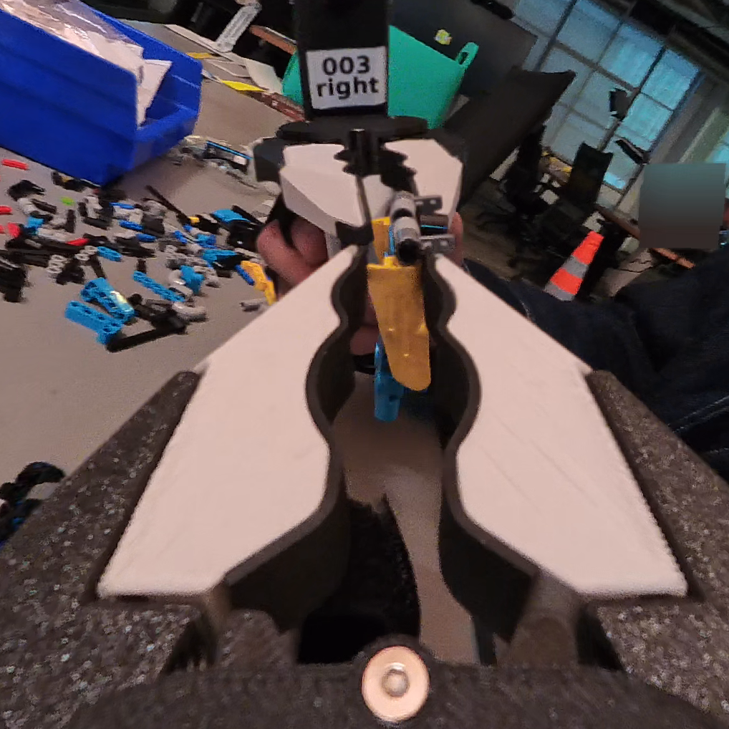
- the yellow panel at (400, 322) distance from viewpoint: 15.3 cm
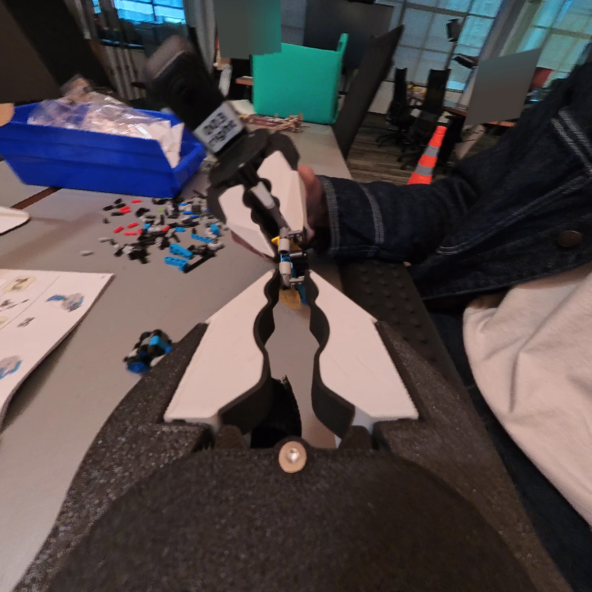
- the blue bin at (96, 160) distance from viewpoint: 41.5 cm
